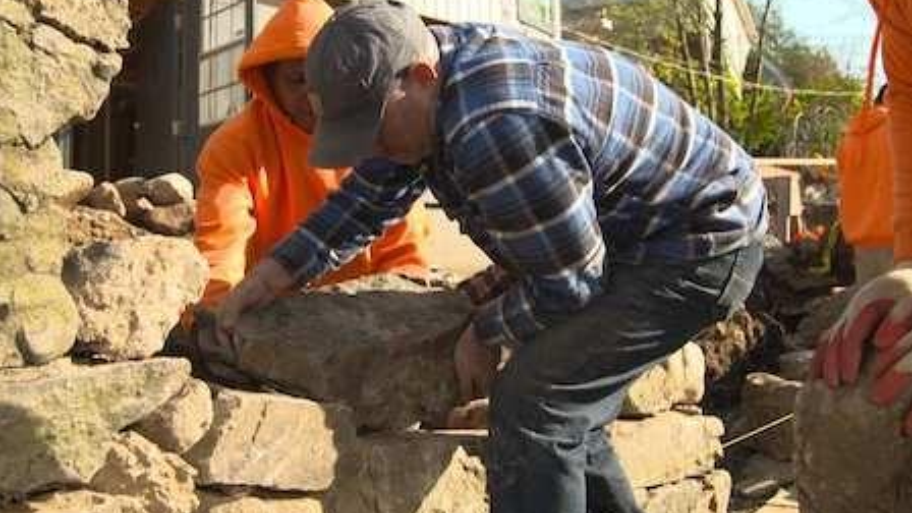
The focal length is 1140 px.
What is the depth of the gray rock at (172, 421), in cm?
225.6
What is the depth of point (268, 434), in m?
2.438
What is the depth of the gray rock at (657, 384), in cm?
373.2
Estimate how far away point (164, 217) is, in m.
6.496
